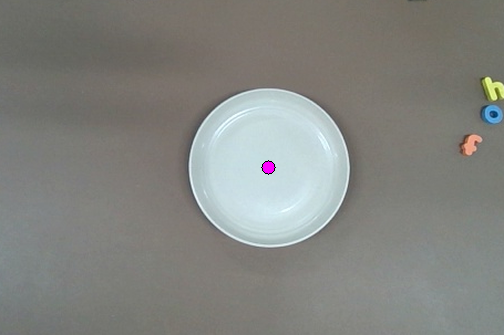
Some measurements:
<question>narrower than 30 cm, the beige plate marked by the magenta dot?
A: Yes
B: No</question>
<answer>A</answer>
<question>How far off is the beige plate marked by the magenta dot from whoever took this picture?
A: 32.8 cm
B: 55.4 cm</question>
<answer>B</answer>
